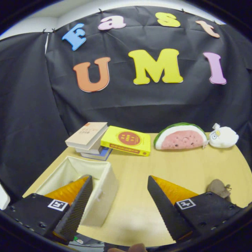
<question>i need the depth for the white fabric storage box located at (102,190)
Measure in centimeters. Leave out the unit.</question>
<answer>26.9</answer>
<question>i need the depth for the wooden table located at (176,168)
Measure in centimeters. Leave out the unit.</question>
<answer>45.6</answer>
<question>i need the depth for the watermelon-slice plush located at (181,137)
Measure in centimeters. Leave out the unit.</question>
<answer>52.5</answer>
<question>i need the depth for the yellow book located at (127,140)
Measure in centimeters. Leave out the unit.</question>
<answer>61.3</answer>
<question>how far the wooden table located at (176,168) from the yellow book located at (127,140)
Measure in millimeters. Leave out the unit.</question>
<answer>307</answer>
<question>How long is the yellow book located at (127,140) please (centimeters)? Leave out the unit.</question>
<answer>27.1</answer>
